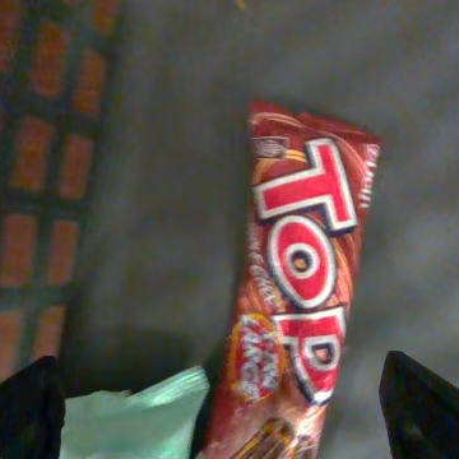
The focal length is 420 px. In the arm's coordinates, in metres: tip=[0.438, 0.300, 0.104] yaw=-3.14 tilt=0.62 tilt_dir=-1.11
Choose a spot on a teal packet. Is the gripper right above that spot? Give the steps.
Teal packet: pixel (123, 426)
Where the gripper would land: (274, 334)
Offset right in the picture ~ -0.055 m
Offset up in the picture ~ -0.035 m
Picture right, in the arm's axes = (cos(yaw), sin(yaw)) = (cos(-3.14), sin(-3.14)) = (-1.000, -0.002)
Picture up, in the arm's axes = (-sin(yaw), cos(yaw)) = (0.002, -1.000)
Move = offset right * picture right + offset up * picture up = -0.055 * (-1.000, -0.002) + (-0.035) * (0.002, -1.000) = (0.055, 0.035) m
New position = tip + move = (0.438, 0.300) + (0.055, 0.035) = (0.493, 0.335) m
Length of the move = sqrt(0.055**2 + 0.035**2) = 0.065 m
Lined up (within 0.02 m)? 0.065 >= 0.02, so no
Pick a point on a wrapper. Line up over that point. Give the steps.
Wrapper: pixel (315, 153)
Where the gripper would land: (274, 334)
Offset right in the picture ~ 0.017 m
Offset up in the picture ~ 0.068 m
Picture right, in the arm's axes = (cos(yaw), sin(yaw)) = (cos(-3.14), sin(-3.14)) = (-1.000, -0.002)
Picture up, in the arm's axes = (-sin(yaw), cos(yaw)) = (0.002, -1.000)
Move = offset right * picture right + offset up * picture up = 0.017 * (-1.000, -0.002) + 0.068 * (0.002, -1.000) = (-0.017, -0.068) m
New position = tip + move = (0.438, 0.300) + (-0.017, -0.068) = (0.421, 0.232) m
Length of the move = sqrt((-0.017)**2 + (-0.068)**2) = 0.070 m
Lined up already (within 0.02 m)? 0.070 >= 0.02, so no
